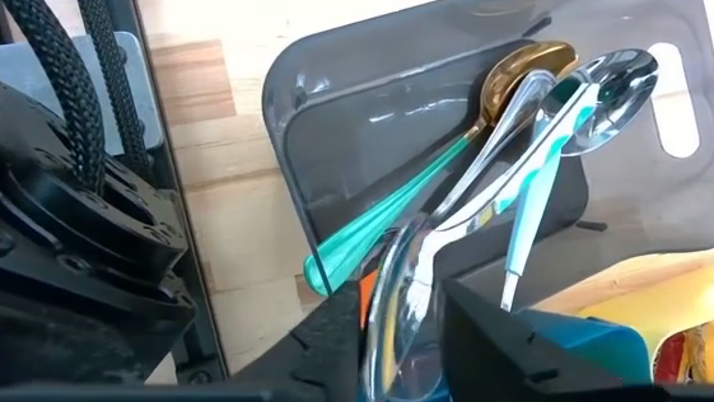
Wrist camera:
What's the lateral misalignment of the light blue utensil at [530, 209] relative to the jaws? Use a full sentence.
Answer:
Lining my fingers up with the light blue utensil at [530, 209] takes a sideways move of 64 mm right.
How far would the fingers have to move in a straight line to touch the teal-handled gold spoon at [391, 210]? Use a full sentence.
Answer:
The teal-handled gold spoon at [391, 210] lies roughly 85 mm from the fingertips.
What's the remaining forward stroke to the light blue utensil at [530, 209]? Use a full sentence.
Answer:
In the pointing direction, the distance still to close between the jaws and the light blue utensil at [530, 209] is 78 mm.
